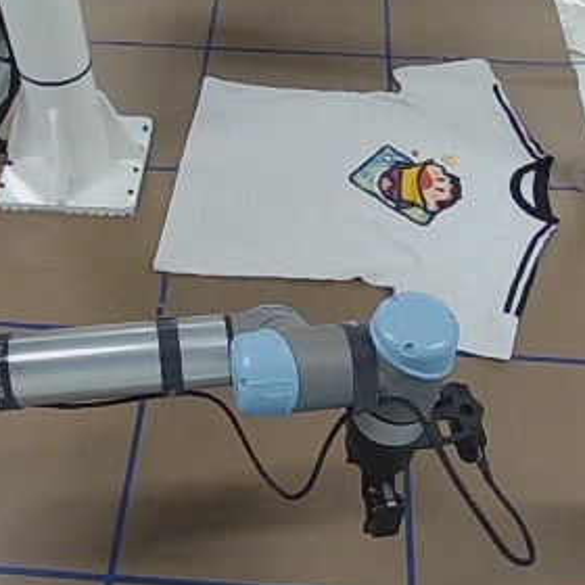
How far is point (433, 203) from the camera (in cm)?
143.2
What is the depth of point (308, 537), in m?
1.058
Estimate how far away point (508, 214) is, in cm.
141.5
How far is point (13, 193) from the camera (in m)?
1.430
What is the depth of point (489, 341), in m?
1.245
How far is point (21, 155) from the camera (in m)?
1.466
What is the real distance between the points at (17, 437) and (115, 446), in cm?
14.7
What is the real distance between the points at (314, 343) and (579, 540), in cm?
61.3
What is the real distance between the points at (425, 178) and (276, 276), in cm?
38.3
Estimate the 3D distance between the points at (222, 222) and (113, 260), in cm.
20.8
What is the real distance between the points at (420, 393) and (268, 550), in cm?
44.3
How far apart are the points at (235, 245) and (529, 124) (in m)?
0.680
